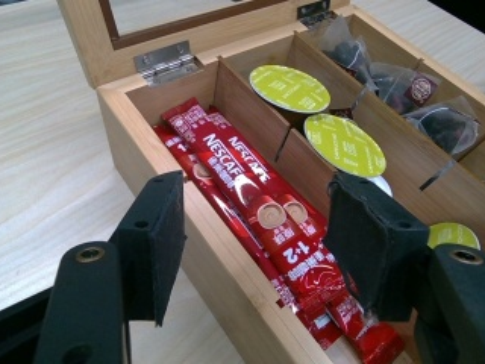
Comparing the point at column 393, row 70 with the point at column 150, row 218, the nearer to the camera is the point at column 150, row 218.
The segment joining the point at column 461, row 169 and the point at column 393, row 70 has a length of 10 cm.
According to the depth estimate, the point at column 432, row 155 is 20 cm from the camera.
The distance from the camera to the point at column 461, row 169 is 19 cm.
